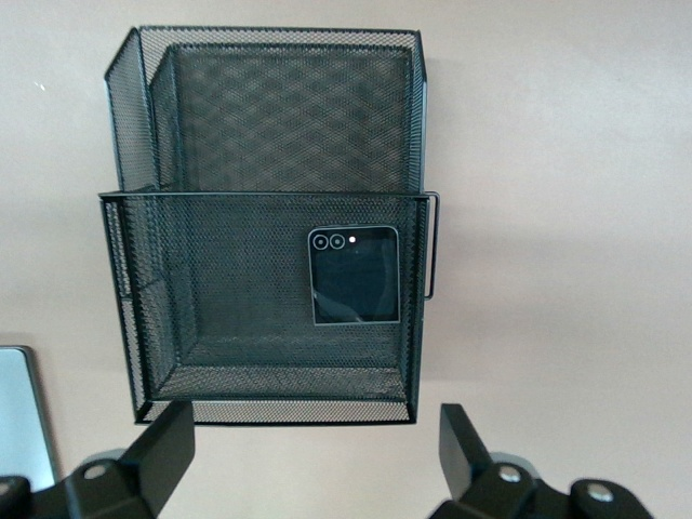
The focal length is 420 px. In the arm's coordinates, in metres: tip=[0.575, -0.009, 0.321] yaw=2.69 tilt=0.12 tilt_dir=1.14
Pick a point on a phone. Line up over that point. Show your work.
Phone: pixel (354, 258)
Where the gripper would land: (332, 283)
Gap right in the picture ≈ 0.018 m
Gap up in the picture ≈ 0.021 m
Picture right, in the arm's axes = (cos(yaw), sin(yaw)) = (cos(2.69), sin(2.69)) = (-0.900, 0.436)
Picture up, in the arm's axes = (-sin(yaw), cos(yaw)) = (-0.436, -0.900)
Move = gap right · picture right + gap up · picture up = 0.018 · (-0.900, 0.436) + 0.021 · (-0.436, -0.900) = (-0.025, -0.011) m
New position = tip + move = (0.575, -0.009) + (-0.025, -0.011) = (0.550, -0.020) m
Length of the move = √((-0.025)² + (-0.011)²) = 0.027 m
Lined up already (within 0.02 m)? 0.027 ≥ 0.02, so no
